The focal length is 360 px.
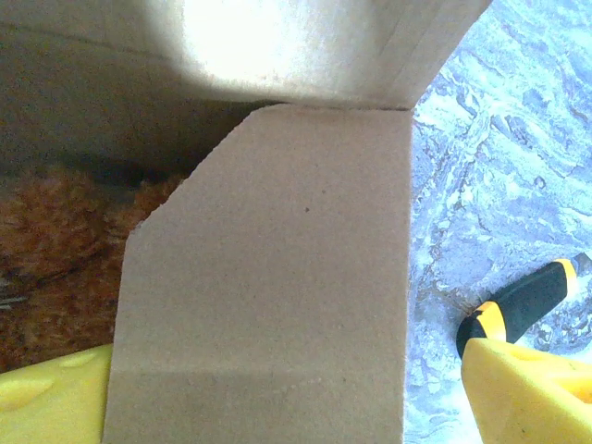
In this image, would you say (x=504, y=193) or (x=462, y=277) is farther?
(x=504, y=193)

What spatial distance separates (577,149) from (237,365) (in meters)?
0.415

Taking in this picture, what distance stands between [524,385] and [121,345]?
7.9cm

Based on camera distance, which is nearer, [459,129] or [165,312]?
[165,312]

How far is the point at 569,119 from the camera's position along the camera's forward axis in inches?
13.79

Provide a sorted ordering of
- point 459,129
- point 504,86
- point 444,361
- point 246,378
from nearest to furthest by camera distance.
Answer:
point 246,378 → point 444,361 → point 459,129 → point 504,86

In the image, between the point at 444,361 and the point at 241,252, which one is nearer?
the point at 241,252

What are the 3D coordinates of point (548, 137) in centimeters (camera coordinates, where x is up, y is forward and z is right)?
(8.1, 33.9, 23.8)

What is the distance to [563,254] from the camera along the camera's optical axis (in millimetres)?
336

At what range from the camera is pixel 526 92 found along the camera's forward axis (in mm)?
334

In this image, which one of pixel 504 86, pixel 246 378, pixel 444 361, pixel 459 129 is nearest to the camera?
pixel 246 378

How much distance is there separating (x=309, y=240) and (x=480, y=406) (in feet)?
0.191

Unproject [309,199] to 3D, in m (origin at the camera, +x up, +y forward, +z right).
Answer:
(0.005, 0.075, 0.003)

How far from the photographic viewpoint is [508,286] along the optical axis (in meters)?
0.304

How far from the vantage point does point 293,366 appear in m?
0.068

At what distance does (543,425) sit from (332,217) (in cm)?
5.3

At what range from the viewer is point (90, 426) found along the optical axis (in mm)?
71

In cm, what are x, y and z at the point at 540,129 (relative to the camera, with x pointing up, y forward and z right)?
(8.8, 33.7, 22.9)

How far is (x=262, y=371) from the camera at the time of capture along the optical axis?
0.224 ft

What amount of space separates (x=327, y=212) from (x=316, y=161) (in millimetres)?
11

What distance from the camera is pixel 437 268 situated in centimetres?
28.8

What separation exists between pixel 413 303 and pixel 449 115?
159 millimetres

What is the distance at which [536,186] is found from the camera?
329mm
